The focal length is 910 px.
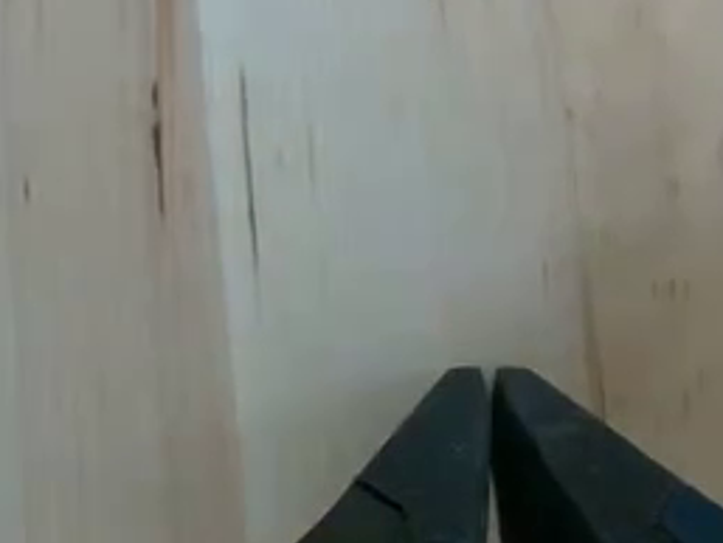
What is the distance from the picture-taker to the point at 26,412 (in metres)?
0.125

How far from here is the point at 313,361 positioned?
11.5cm

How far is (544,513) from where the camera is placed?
0.081 m

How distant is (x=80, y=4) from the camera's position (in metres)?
0.127

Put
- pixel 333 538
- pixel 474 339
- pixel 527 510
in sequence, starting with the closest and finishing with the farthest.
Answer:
pixel 333 538, pixel 527 510, pixel 474 339

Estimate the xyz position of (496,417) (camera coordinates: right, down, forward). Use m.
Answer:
(0.014, 0.015, 0.094)

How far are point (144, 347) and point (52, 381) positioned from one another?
0.55 inches

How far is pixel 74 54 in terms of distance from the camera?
12.6cm

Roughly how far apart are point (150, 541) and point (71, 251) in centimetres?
3.9

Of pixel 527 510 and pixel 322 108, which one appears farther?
pixel 322 108

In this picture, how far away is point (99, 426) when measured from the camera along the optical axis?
12.2cm

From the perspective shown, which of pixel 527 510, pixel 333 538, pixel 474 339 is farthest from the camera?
pixel 474 339

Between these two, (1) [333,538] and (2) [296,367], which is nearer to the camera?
(1) [333,538]

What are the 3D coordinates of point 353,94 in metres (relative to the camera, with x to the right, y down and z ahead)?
(-0.001, -0.022, 0.116)

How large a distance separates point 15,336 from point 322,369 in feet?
0.141

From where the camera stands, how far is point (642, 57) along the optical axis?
0.107 m

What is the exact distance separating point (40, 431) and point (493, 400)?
6.3 centimetres

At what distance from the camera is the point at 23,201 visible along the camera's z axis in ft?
0.416

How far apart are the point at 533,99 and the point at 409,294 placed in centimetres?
2.8

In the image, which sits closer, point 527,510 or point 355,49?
point 527,510

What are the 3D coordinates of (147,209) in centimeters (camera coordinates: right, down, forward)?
(-2.8, -0.8, 12.2)

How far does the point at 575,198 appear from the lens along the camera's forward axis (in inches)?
4.24

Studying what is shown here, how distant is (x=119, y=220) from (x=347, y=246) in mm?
31
